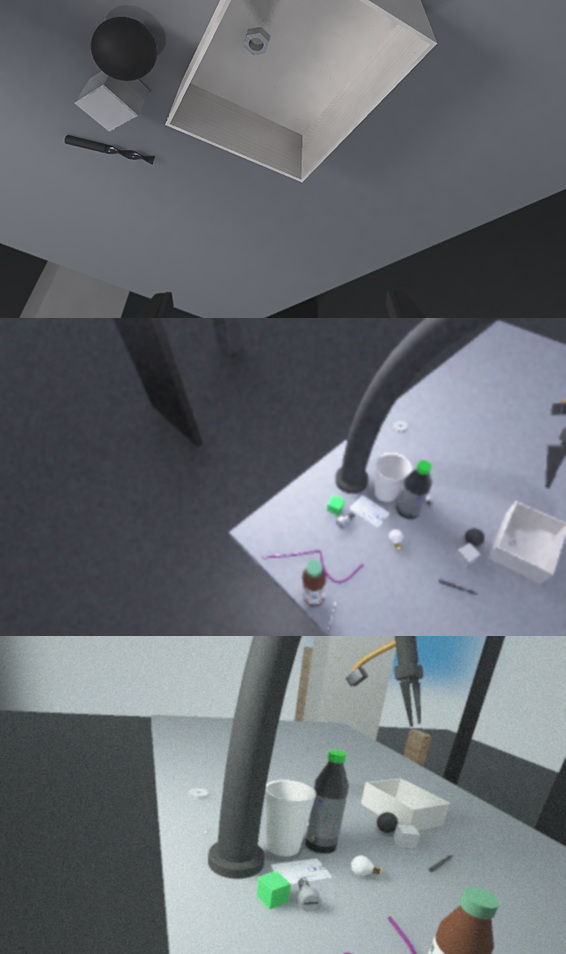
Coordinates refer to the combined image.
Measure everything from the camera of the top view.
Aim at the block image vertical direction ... up
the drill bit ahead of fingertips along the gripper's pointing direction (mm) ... 239
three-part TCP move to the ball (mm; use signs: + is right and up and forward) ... -99, +59, +158
